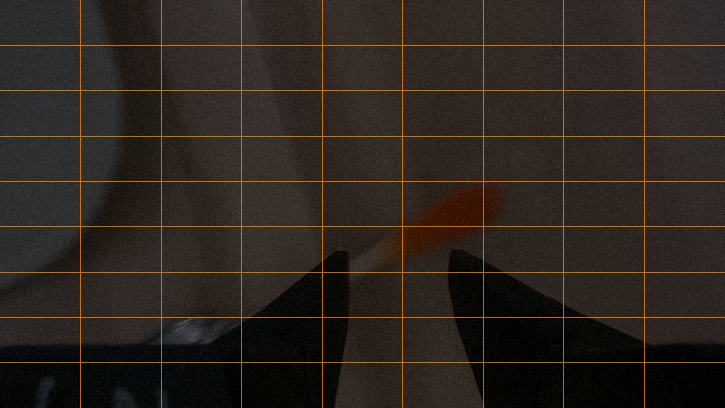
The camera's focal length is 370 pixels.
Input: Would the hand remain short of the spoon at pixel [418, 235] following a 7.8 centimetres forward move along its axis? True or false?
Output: False.
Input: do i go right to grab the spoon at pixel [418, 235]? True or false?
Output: True.
